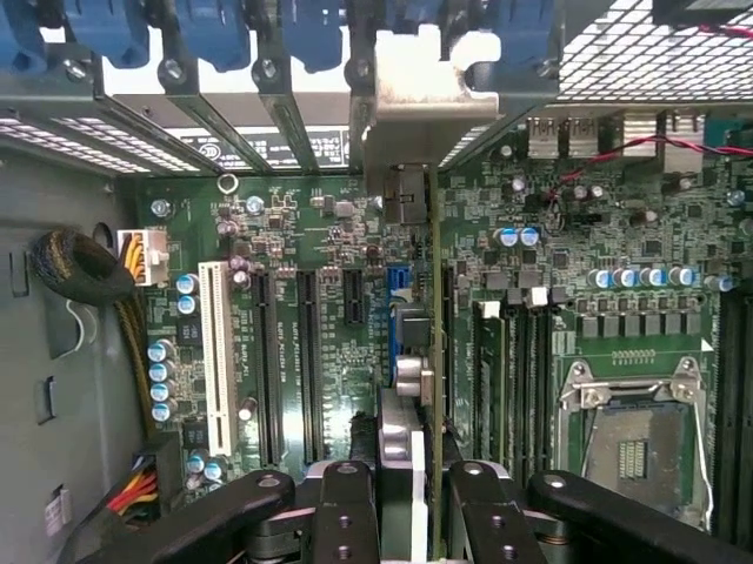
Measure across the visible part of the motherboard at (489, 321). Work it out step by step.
Physical span ≈ 27.4 cm
Opposite edges: (147, 299), (718, 336)
Span in pixels = √((718 − 147)² + (336 − 299)²) = 572 px
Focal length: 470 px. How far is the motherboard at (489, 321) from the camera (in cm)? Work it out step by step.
Depth = focal length × physical span ÷ span in pixels = 470 × 27.4 ÷ 572 = 22.5 cm
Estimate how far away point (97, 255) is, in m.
0.17
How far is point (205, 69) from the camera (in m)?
0.10
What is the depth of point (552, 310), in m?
0.21
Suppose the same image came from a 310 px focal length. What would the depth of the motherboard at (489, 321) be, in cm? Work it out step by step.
Depth = focal length × physical span ÷ span in pixels = 310 × 27.4 ÷ 572 = 14.8 cm
